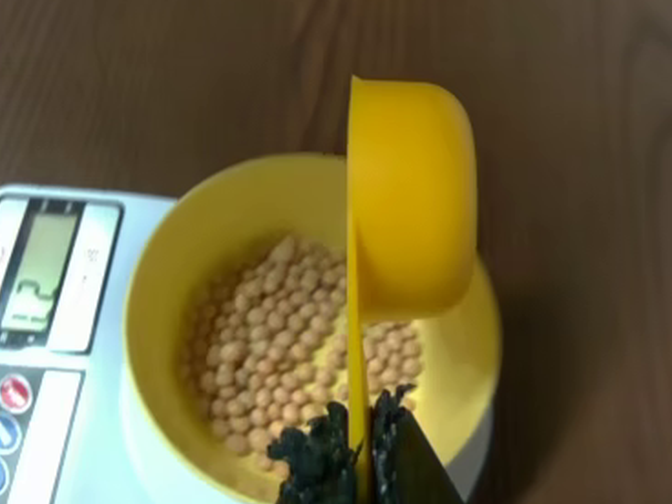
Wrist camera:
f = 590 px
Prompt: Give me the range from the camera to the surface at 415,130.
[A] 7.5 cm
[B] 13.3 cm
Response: B

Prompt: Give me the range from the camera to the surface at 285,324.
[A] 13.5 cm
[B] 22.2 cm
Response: B

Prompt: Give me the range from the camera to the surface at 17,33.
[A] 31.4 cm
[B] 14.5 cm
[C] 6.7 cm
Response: A

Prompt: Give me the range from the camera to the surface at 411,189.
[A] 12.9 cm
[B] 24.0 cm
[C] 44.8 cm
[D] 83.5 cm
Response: A

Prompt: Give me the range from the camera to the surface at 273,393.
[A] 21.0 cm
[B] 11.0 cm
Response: A

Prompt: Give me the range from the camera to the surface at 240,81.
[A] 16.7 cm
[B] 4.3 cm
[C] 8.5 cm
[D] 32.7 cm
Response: D

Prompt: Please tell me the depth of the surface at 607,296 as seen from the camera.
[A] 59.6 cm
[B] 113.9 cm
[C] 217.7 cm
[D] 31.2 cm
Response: D

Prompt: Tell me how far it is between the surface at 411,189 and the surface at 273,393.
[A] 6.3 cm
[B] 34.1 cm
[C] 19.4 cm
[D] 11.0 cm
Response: D

